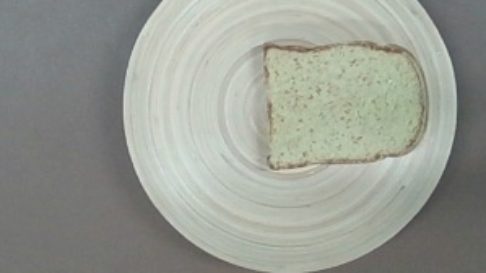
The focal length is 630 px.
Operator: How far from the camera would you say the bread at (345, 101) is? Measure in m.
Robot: Looks like 0.577 metres.
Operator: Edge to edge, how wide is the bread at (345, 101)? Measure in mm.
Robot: Probably around 142 millimetres.
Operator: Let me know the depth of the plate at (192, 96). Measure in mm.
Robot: 599 millimetres or so.
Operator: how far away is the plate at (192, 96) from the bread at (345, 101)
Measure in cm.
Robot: Straight line: 14.3 centimetres.
